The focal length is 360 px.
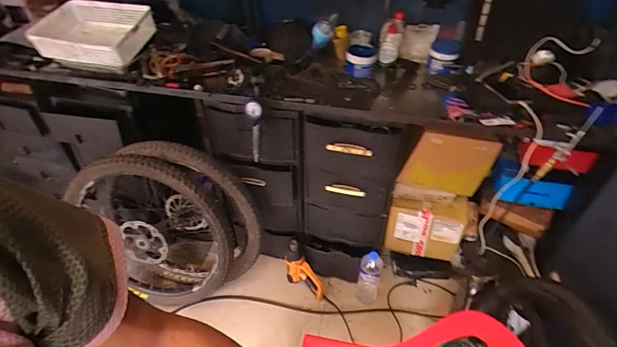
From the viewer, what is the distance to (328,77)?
48.10 inches

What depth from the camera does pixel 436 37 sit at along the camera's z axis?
1.260m

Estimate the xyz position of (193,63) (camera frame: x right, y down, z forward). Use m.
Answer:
(-0.362, -0.345, 1.137)

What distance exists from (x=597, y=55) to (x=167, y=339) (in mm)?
1374

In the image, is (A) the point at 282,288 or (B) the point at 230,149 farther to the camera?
(A) the point at 282,288

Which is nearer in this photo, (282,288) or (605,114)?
(605,114)

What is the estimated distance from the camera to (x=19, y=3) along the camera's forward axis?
56.65 inches

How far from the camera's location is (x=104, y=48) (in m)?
1.104

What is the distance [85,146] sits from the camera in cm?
139.0

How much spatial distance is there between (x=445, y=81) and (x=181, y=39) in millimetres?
937

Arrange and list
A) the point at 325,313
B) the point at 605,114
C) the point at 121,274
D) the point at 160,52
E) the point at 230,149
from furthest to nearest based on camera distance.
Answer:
the point at 325,313, the point at 230,149, the point at 160,52, the point at 605,114, the point at 121,274

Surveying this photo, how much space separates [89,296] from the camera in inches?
10.07

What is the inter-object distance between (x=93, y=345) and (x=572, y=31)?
4.516 ft

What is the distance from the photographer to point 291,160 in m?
1.293

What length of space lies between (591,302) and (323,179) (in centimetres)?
86.6

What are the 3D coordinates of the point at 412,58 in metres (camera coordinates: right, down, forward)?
(0.386, -0.428, 1.339)

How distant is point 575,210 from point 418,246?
0.543 meters

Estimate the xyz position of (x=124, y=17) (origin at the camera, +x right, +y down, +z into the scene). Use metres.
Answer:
(-0.635, -0.539, 1.244)

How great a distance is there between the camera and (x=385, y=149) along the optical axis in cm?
115.0

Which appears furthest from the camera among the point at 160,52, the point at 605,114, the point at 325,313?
the point at 325,313

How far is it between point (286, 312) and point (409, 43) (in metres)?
1.169

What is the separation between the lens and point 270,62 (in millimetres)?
1248

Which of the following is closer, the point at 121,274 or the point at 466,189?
the point at 121,274
